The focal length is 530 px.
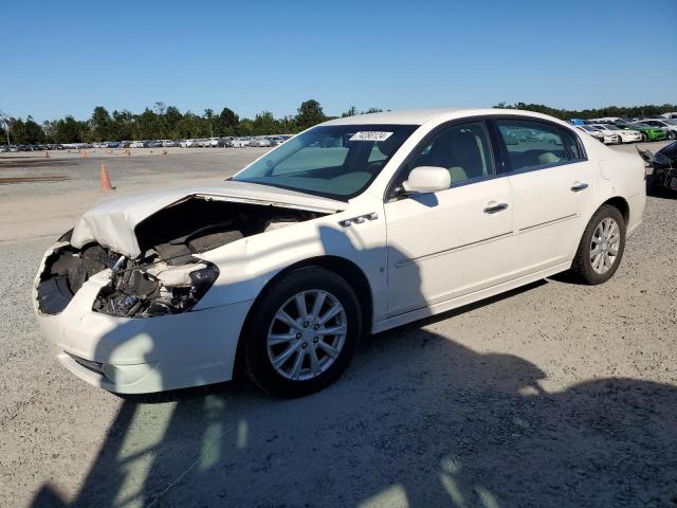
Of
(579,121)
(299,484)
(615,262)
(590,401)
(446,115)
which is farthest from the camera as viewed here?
(579,121)

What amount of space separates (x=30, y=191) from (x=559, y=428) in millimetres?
16083

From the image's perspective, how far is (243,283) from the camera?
110 inches

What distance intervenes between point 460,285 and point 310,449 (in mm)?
1693

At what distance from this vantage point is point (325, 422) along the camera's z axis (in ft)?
9.38

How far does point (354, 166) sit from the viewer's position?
12.5ft

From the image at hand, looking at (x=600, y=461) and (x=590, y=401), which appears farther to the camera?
(x=590, y=401)

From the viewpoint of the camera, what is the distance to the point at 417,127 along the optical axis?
12.2 feet

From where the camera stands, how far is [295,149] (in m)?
4.45

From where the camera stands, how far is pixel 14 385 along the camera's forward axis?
3357mm

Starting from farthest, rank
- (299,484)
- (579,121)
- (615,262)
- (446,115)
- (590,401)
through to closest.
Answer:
(579,121), (615,262), (446,115), (590,401), (299,484)

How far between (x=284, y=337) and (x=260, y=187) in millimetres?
1198

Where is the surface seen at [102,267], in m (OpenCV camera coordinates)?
(-1.58, 0.09, 3.53)

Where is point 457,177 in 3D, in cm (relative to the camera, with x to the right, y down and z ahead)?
(85, -55, 378)

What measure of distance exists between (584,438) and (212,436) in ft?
6.17

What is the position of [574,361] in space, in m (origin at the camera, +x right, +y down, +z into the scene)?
(1.54, 0.70, 3.44)

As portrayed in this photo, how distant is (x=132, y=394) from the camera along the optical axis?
297 cm

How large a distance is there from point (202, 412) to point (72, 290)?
47.8 inches

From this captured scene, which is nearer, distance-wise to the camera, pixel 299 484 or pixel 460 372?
pixel 299 484

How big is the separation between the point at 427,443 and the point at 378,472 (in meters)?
0.33

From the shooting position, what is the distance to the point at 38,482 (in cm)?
247

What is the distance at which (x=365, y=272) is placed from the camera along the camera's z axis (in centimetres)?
325
